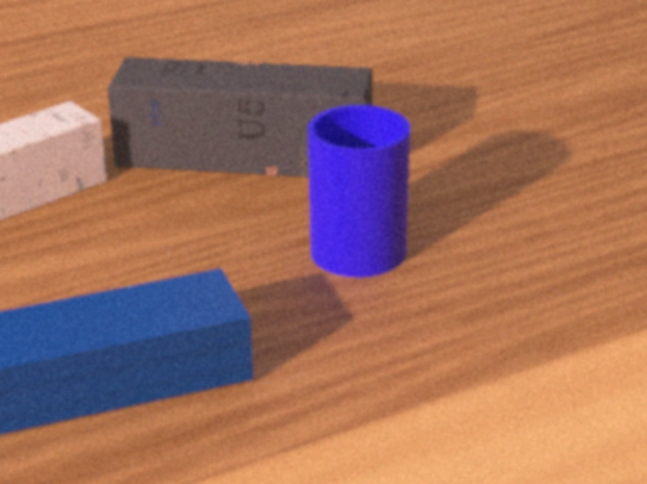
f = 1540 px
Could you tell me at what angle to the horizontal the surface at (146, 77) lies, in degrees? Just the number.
0

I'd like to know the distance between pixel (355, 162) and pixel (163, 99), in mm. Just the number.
112

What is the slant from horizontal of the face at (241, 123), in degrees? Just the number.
90

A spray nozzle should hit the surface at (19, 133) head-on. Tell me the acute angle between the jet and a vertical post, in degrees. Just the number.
0

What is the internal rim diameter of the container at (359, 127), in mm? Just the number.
32

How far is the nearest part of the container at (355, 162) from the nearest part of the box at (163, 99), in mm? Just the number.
37

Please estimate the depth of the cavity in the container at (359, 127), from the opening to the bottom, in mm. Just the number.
49

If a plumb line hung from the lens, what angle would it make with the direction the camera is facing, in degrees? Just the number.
59

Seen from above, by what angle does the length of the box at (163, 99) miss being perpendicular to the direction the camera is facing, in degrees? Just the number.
7

